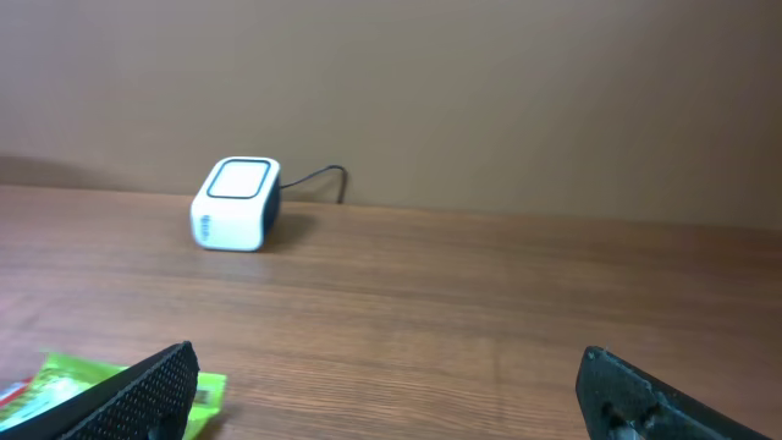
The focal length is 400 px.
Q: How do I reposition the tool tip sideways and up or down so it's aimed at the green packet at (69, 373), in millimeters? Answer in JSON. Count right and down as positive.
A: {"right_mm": -232, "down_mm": 149}
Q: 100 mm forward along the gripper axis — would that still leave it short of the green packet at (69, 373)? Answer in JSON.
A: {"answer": true}
